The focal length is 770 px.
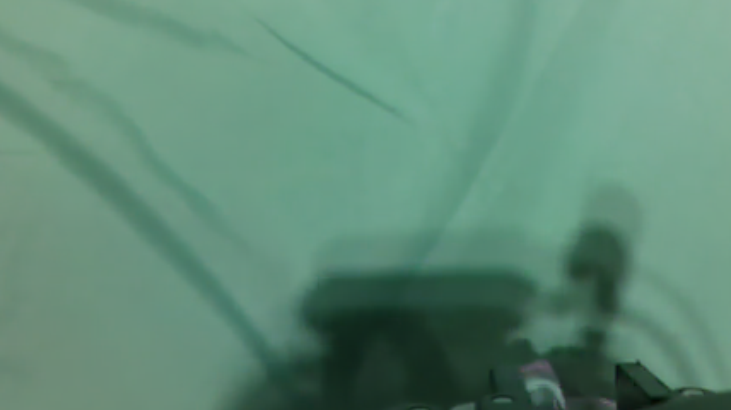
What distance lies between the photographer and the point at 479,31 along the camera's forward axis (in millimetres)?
332

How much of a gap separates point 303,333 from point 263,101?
0.104 m

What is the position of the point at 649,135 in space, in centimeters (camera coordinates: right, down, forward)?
(12.7, -3.1, 33.6)

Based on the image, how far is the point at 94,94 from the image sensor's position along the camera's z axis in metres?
0.337

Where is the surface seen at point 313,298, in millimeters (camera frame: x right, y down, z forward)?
(-23, 41, 346)

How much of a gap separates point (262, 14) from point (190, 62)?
3.6 centimetres

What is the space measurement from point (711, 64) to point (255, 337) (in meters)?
0.236

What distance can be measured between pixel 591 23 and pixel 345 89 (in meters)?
0.111

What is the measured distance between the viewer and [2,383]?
0.350m

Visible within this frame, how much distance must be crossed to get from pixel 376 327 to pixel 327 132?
90mm

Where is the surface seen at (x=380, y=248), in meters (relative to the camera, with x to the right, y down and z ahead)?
(0.006, 0.019, 0.343)

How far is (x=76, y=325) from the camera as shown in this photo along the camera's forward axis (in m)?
0.348

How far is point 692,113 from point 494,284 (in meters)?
0.117

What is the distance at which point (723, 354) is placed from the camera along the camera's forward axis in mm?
347

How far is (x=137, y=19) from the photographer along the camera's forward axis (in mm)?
334

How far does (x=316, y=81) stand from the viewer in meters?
0.336

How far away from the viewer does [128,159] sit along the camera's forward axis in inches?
13.38

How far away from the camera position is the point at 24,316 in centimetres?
34.7
